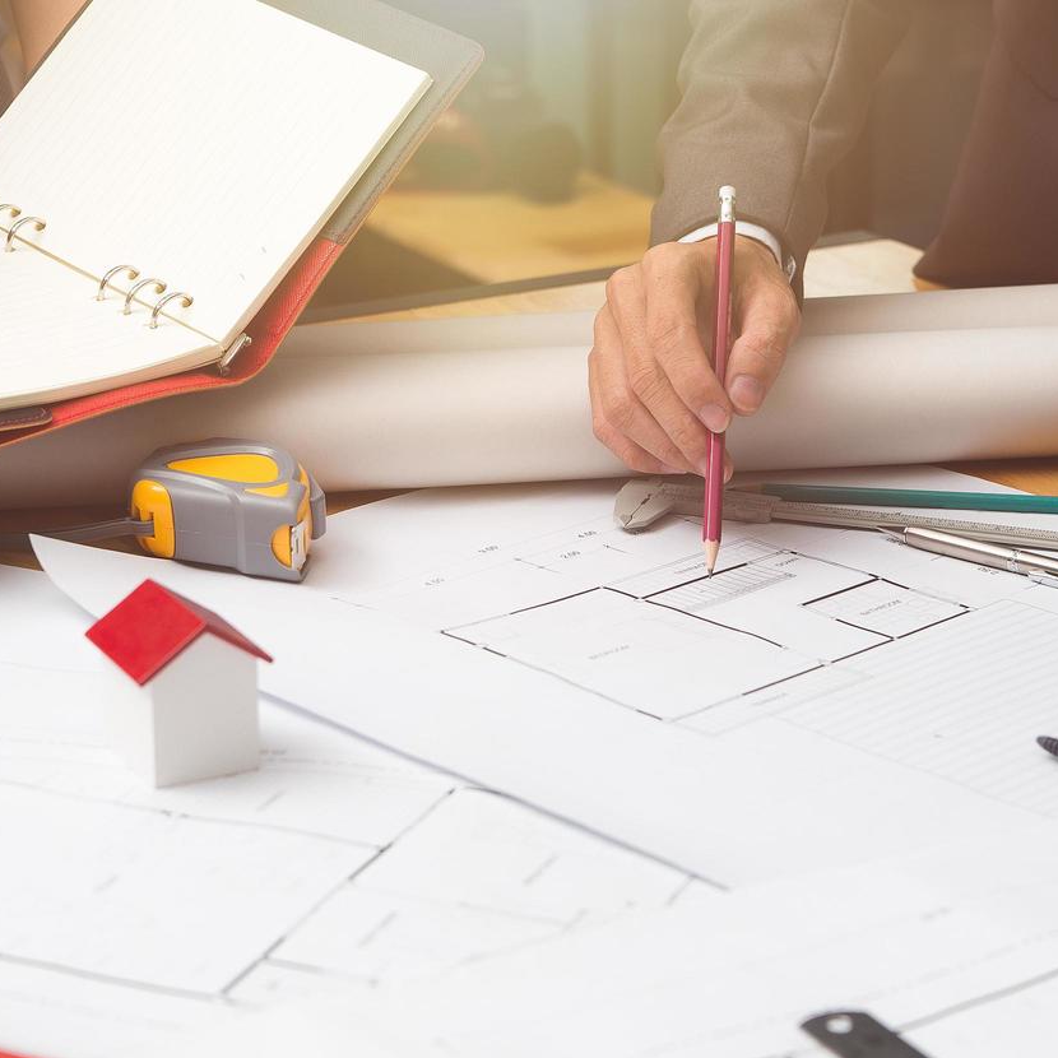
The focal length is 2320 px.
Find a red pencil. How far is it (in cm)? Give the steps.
Location: (722, 375)
Edges: (710, 570), (729, 188)
Apparent size = sqrt((729 - 710)**2 + (570 - 188)**2) = 382 px
Physical size ~ 17.2 cm
Depth = focal length * physical size / apparent size = 2320 * 17.2 / 382 = 104.5 cm
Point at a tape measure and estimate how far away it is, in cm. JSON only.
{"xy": [195, 510], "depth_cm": 100.0}
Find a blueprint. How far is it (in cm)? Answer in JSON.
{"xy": [761, 673], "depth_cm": 92.5}
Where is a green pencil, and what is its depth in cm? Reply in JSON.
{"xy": [959, 501], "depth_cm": 108.2}
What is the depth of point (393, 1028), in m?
0.717
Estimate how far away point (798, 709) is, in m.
0.896
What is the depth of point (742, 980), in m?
0.736
